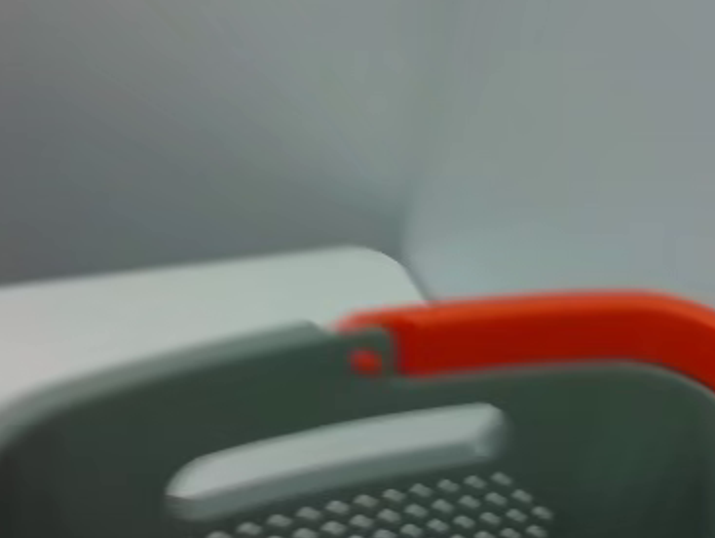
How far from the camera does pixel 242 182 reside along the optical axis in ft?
2.404

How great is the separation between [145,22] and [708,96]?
1.197 feet

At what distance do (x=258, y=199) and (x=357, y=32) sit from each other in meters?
0.123

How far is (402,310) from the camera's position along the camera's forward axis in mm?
357

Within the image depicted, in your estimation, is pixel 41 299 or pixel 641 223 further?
pixel 41 299

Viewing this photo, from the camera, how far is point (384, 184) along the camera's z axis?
0.731 meters

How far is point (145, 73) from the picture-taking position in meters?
0.706

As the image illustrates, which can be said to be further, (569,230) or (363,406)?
(569,230)

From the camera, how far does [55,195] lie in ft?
2.554

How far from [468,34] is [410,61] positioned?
0.060 metres

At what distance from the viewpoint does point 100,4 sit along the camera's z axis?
0.709 metres

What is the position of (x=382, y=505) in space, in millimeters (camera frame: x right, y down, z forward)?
(9, 80, 400)

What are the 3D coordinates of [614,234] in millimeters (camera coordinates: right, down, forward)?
(116, -15, 526)

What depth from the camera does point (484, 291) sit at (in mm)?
638

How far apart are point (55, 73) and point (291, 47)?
15.1 centimetres

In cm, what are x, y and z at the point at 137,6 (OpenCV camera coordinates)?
(-12.8, -15.3, 70.7)

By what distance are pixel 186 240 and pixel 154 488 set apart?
42.4 centimetres

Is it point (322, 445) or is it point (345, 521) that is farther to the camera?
point (322, 445)

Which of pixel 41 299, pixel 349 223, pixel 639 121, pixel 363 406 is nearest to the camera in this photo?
pixel 363 406

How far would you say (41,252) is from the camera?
2.582 feet

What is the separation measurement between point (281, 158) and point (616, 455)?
1.200 ft

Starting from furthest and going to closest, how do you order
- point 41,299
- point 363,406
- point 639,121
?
point 41,299 > point 639,121 > point 363,406

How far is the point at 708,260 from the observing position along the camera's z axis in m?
0.469
